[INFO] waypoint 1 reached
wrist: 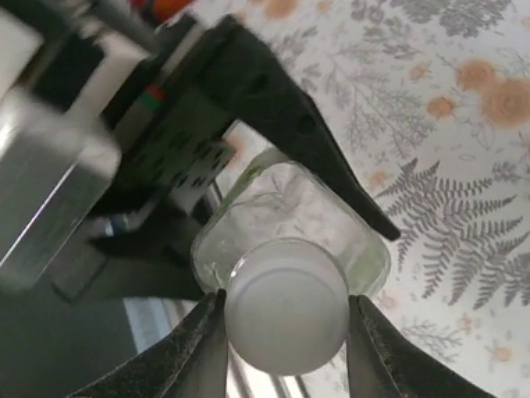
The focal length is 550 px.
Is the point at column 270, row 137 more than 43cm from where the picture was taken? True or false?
False.
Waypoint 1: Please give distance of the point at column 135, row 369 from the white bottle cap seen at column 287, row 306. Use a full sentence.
In the real scene, the point at column 135, row 369 and the white bottle cap seen at column 287, row 306 are separated by 5.0cm, point to point.
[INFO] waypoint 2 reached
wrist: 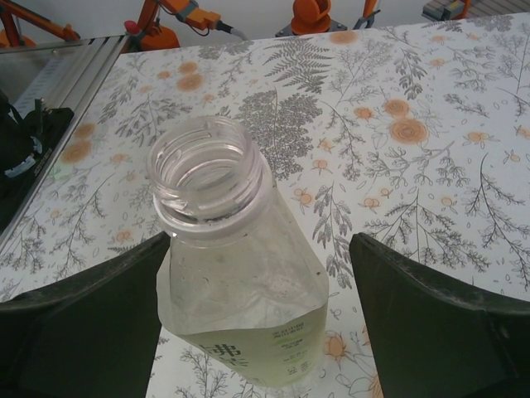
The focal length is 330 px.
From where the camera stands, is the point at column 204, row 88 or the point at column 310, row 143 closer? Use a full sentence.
Of the point at column 204, row 88 and the point at column 310, row 143, the lower depth value goes to the point at column 310, row 143.
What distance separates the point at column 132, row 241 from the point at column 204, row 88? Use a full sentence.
A string stretched from the point at column 132, row 241 to the point at column 204, row 88 would measure 24.5cm.
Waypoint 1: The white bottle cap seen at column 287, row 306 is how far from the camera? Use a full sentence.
The white bottle cap seen at column 287, row 306 is at a depth of 13.4cm.
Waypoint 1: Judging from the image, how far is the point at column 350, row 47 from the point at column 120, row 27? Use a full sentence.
The distance separating the point at column 350, row 47 and the point at column 120, row 27 is roughly 37.4cm.
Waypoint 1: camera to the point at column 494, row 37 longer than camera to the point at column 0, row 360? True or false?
False.
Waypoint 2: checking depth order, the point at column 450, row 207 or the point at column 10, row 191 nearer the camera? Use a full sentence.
When the point at column 450, row 207 and the point at column 10, row 191 are compared by distance to the camera, the closer is the point at column 450, row 207.
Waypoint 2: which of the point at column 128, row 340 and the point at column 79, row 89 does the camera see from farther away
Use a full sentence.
Comparing how far the point at column 128, row 340 and the point at column 79, row 89 are from the camera, the farther is the point at column 79, row 89.
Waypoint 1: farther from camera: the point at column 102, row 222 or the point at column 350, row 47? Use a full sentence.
When the point at column 102, row 222 and the point at column 350, row 47 are compared by camera distance, the farther is the point at column 350, row 47.
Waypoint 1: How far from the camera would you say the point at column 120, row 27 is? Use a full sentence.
The point at column 120, row 27 sits 19.7cm from the camera.
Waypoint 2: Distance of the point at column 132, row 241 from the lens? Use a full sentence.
Relative to the camera, the point at column 132, row 241 sits at a depth of 32.2cm.
